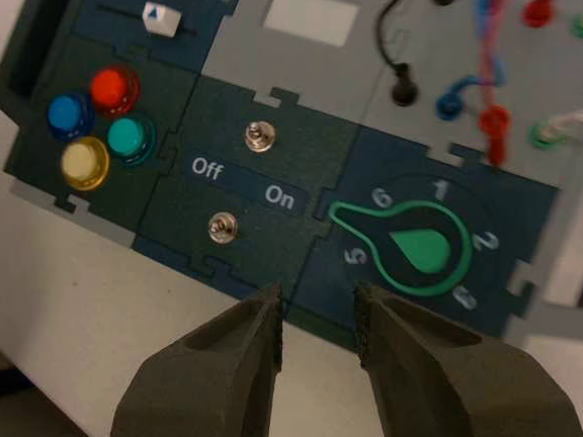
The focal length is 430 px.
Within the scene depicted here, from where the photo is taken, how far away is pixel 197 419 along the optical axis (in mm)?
69

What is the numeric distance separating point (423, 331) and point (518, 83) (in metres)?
0.161

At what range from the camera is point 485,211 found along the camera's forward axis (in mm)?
202

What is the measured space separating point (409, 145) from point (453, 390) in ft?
0.526

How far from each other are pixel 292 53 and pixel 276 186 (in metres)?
0.074

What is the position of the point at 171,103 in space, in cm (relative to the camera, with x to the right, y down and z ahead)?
(-6.9, -6.7, 25.0)

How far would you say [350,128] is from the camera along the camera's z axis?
0.729ft

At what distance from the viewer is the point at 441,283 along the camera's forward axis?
18.4 centimetres

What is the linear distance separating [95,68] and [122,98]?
0.034 metres

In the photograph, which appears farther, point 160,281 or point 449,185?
point 160,281

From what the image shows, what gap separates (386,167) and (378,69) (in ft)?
0.171

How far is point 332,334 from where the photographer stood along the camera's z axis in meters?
0.214

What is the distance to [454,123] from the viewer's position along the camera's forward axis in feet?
0.688

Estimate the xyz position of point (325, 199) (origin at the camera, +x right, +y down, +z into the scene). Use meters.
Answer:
(0.017, -0.010, 0.221)

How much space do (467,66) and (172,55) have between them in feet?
0.535

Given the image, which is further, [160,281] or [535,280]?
[160,281]

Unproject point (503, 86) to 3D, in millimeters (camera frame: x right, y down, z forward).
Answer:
(102, -64, 206)

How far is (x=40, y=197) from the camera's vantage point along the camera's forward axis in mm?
266

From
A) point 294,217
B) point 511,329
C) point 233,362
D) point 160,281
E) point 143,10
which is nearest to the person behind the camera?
point 233,362

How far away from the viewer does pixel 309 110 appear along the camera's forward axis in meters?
0.229

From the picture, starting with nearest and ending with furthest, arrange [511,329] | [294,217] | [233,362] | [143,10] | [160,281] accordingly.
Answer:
1. [233,362]
2. [511,329]
3. [294,217]
4. [143,10]
5. [160,281]

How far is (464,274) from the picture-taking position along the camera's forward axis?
0.659 feet

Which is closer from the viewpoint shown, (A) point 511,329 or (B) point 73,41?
(A) point 511,329
